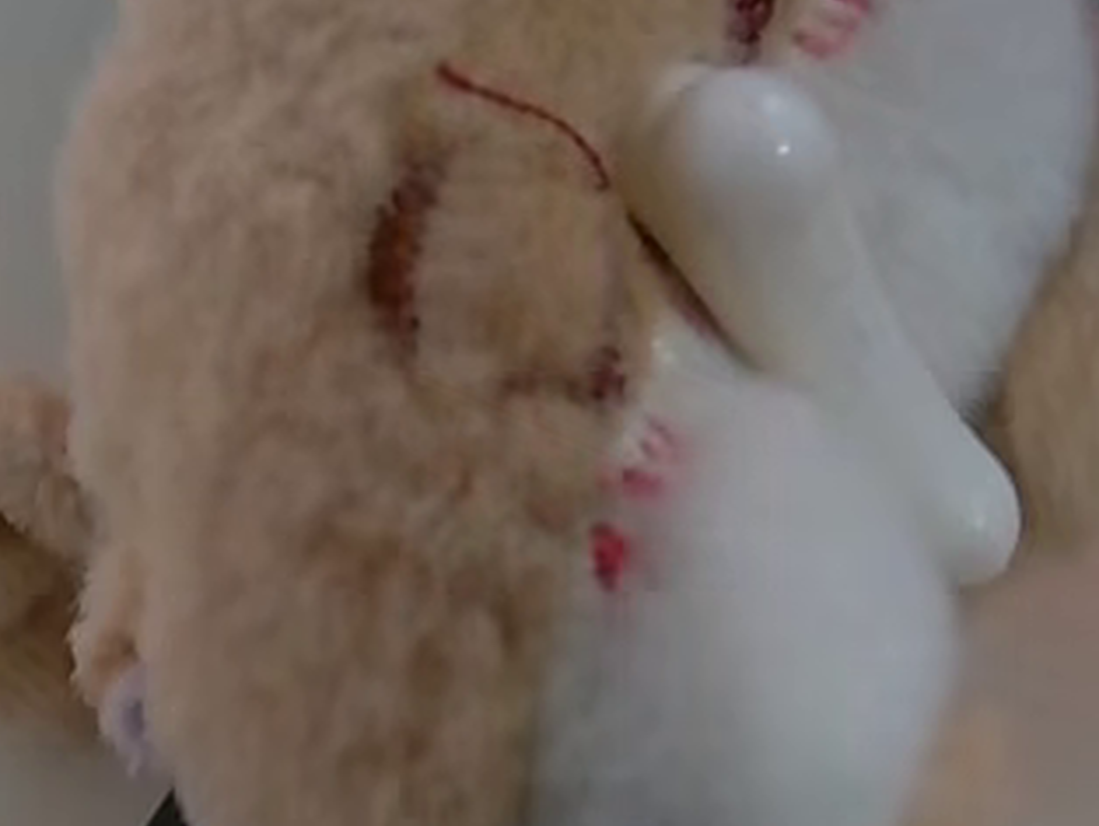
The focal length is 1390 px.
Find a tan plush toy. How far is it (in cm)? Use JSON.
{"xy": [575, 502], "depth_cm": 5.8}
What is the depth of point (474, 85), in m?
0.063
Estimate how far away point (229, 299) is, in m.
0.061
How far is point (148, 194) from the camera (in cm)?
6.4
